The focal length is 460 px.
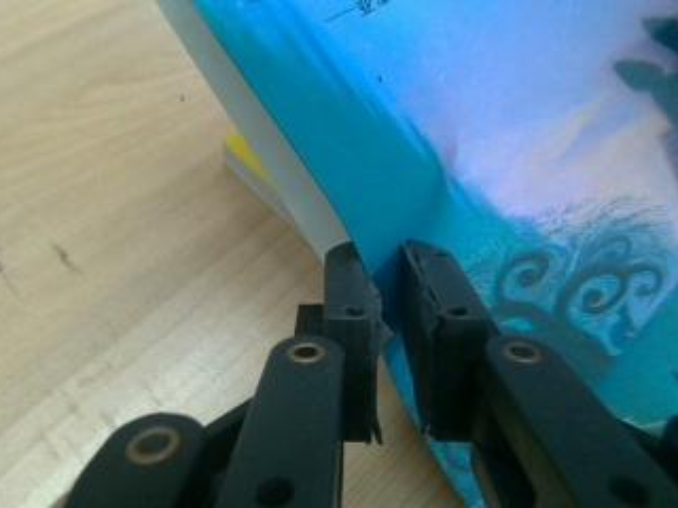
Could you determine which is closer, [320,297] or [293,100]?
[293,100]

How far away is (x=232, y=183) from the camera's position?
0.21 meters

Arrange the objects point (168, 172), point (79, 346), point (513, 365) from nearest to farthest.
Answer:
point (513, 365) < point (79, 346) < point (168, 172)

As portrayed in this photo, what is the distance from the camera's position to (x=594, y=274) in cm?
12.6

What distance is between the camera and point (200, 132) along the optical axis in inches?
8.48

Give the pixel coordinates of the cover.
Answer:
(545, 136)

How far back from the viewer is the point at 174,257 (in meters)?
0.19

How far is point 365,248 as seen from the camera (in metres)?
0.10

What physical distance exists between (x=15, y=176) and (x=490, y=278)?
197mm

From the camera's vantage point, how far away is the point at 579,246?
123 millimetres

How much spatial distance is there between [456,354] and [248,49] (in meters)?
0.07

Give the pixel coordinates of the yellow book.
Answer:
[246, 159]

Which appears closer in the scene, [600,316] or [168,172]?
[600,316]

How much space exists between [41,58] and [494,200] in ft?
0.74

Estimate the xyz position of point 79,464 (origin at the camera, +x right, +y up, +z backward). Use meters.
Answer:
(-0.091, -0.074, -0.159)

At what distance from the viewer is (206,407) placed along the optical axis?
17.1 centimetres

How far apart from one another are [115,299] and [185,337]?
0.03m

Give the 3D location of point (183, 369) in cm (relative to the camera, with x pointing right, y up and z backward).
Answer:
(-5.9, -4.4, -17.5)

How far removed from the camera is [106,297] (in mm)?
181
